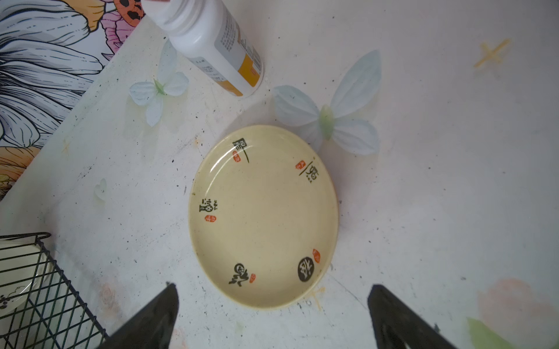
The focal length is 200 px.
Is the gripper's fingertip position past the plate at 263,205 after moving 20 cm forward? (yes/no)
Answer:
Yes.
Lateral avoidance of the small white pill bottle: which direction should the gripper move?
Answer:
Right.
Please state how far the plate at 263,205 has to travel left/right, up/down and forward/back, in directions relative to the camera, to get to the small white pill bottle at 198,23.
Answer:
4.2 cm to the left, 12.6 cm up, 5.6 cm back.
